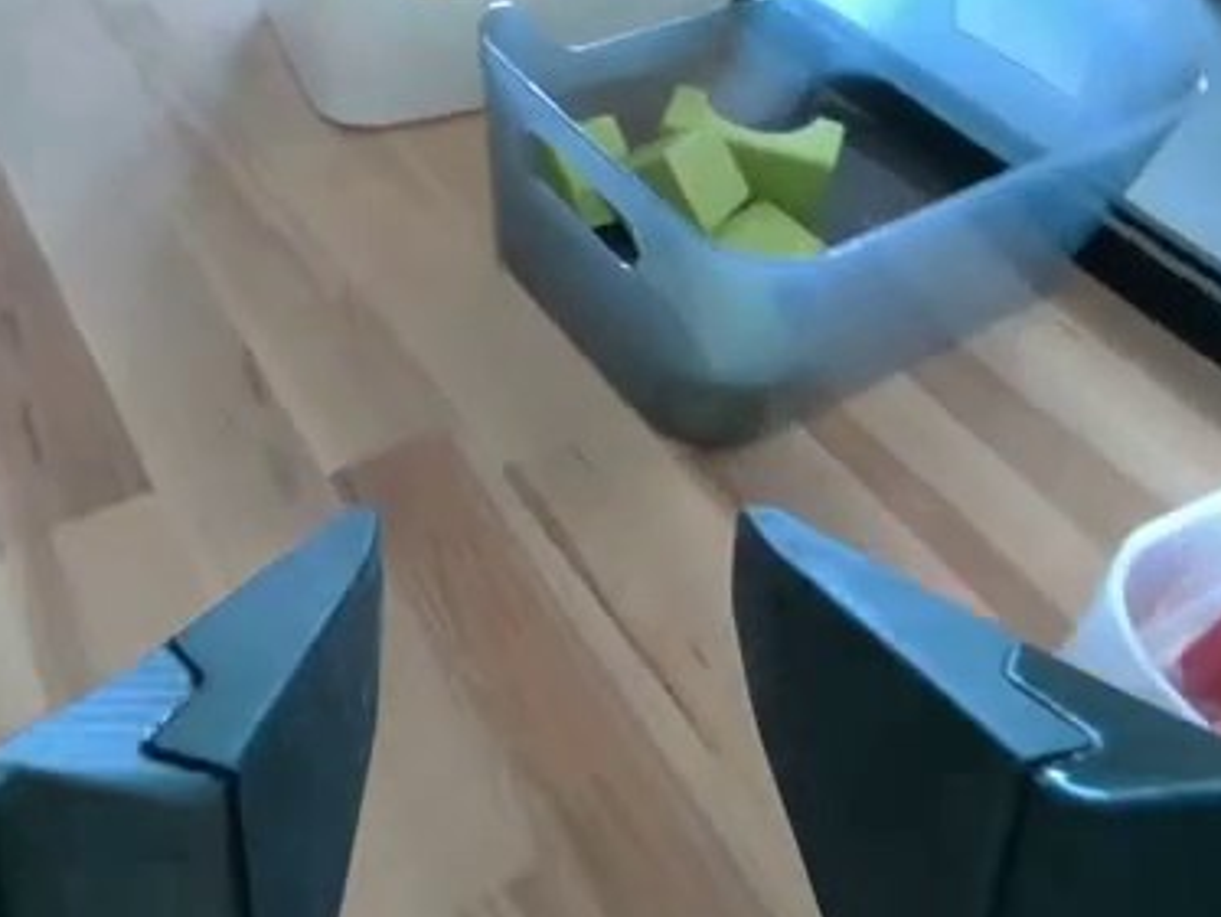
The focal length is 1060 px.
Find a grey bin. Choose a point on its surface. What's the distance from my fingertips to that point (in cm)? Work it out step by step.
Where the fingertips would meet: pixel (575, 556), depth ≈ 10.9 cm
Grey bin: pixel (1007, 89), depth ≈ 37.9 cm
Ahead = object depth − fingertip depth = 37.9 − 10.9 = 27.0 cm
Right of the fingertips ≈ 18.2 cm
Down from the fingertips ≈ -12.1 cm
Total distance = √(ahead² + right² + down²) = √(27.0² + 18.2² + (-12.1)²) = 34.7 cm
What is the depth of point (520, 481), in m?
0.30
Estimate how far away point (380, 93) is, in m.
0.40
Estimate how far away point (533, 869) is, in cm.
22.8
